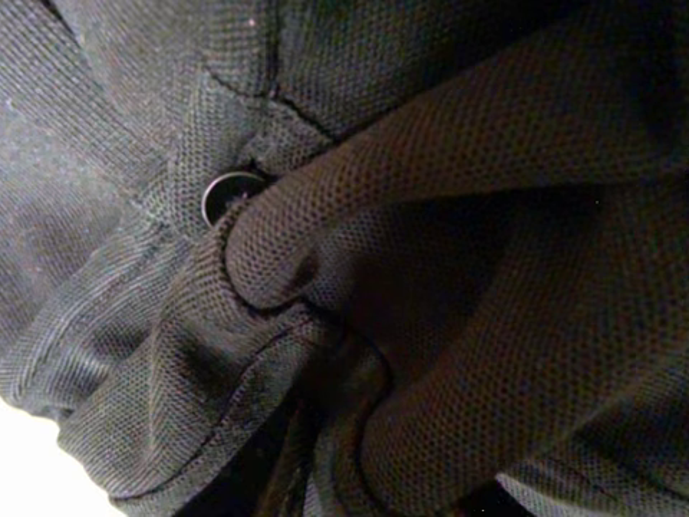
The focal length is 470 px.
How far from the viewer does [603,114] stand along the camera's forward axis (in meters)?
0.060

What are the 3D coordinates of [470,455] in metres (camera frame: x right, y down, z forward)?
(0.018, 0.028, 0.065)

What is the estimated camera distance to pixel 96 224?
4.30 inches

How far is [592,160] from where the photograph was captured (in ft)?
0.201

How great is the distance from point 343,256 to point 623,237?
0.046m

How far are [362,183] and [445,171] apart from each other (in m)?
0.013

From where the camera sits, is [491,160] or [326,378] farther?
[326,378]

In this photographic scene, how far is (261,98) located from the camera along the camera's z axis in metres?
0.081

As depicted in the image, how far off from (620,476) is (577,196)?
0.048 metres

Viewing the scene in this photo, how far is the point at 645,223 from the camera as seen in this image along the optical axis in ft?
0.204

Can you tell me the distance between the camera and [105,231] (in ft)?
0.359

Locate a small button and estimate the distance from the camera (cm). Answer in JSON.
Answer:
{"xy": [233, 194], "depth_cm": 9.0}

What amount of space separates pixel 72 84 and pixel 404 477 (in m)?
0.096

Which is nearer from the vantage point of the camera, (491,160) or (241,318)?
(491,160)

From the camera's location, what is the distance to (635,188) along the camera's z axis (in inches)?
2.51

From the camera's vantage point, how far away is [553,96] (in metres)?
0.060

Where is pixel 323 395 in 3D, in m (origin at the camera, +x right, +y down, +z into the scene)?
(-0.004, 0.027, 0.092)
